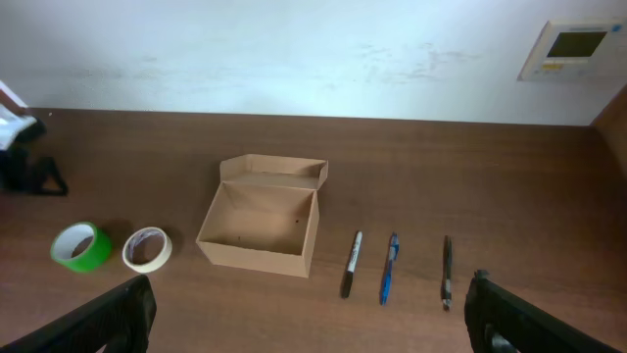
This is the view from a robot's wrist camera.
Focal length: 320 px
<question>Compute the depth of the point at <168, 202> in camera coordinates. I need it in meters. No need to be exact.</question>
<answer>0.73 meters</answer>
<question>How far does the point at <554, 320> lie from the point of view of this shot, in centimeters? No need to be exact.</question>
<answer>7 centimeters</answer>
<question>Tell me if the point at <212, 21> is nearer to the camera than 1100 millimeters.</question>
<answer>yes</answer>
